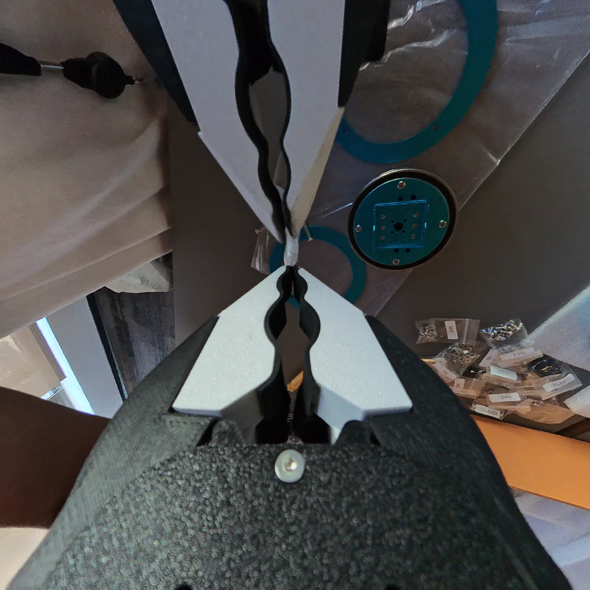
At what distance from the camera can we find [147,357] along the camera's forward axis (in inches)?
82.39

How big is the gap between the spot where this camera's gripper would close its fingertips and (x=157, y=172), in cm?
24.1

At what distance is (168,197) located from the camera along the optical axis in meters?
0.316

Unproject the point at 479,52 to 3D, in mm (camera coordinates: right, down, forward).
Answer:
(126, -166, 169)

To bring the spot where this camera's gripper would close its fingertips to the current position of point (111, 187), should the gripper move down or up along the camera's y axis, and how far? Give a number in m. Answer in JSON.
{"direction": "up", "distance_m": 0.094}

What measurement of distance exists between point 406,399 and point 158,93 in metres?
0.341

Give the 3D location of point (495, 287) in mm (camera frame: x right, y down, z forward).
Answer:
(205, -7, 253)

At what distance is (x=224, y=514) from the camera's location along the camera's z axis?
4.3 centimetres

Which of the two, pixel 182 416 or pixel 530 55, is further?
pixel 530 55

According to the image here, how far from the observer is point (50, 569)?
41mm

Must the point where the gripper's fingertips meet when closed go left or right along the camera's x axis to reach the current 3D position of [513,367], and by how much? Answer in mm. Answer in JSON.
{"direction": "right", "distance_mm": 257}

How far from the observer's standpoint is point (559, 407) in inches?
11.70

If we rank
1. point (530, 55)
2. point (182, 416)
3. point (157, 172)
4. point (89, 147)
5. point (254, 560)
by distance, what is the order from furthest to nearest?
point (157, 172) > point (89, 147) > point (530, 55) > point (182, 416) > point (254, 560)

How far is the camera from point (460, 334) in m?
0.291

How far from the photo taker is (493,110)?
0.184 metres

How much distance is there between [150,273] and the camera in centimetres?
51.3

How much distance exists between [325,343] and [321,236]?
211 mm

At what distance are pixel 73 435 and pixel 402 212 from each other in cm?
35.1

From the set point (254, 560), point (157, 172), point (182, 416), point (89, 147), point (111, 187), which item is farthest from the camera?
point (157, 172)

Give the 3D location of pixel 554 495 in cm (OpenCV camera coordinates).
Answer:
(28.8, 22.3, 27.5)

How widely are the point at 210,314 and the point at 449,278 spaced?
33.7cm

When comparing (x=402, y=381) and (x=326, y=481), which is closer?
(x=326, y=481)

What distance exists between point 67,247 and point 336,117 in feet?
0.911

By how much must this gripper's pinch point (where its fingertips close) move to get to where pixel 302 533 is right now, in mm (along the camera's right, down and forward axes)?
(2, 55, -111)

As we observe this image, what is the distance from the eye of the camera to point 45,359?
5.638 ft

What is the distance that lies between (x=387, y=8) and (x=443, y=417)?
0.168 metres

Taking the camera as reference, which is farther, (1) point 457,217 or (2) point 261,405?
(1) point 457,217
